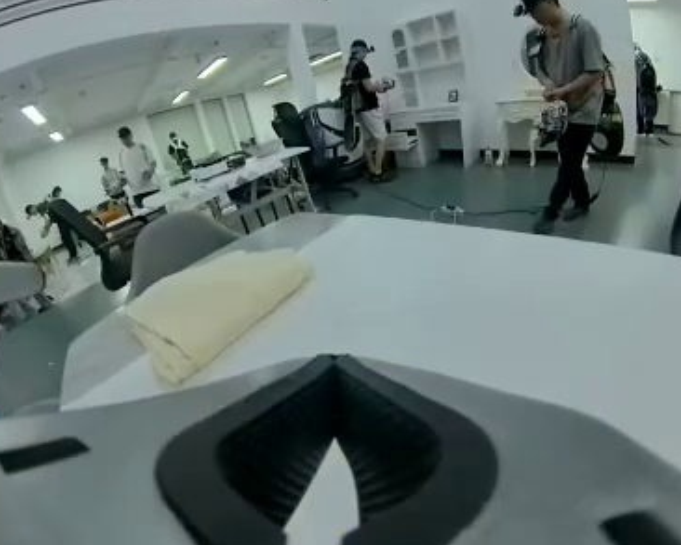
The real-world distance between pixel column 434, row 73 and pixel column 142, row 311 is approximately 398.7 cm.
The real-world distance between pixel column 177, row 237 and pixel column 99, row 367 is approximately 59.5 cm.
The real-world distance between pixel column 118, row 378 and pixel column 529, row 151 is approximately 397.5 cm.
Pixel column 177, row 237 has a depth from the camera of 87.1 cm.
